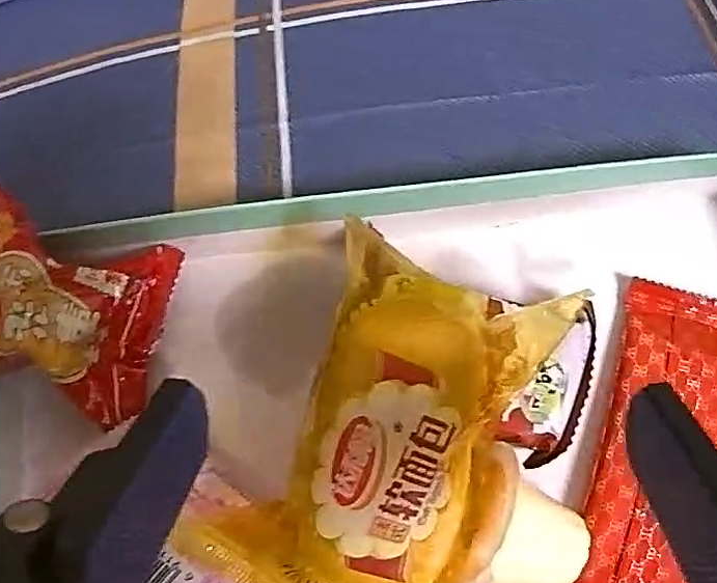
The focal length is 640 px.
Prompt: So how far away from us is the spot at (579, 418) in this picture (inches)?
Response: roughly 7.8in

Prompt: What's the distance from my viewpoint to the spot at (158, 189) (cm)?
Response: roughly 24.5cm

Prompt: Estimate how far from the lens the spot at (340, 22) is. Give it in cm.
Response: roughly 26.0cm

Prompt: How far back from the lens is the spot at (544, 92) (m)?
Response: roughly 0.239m

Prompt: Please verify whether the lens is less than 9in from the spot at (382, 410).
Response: yes

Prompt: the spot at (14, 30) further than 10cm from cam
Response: yes

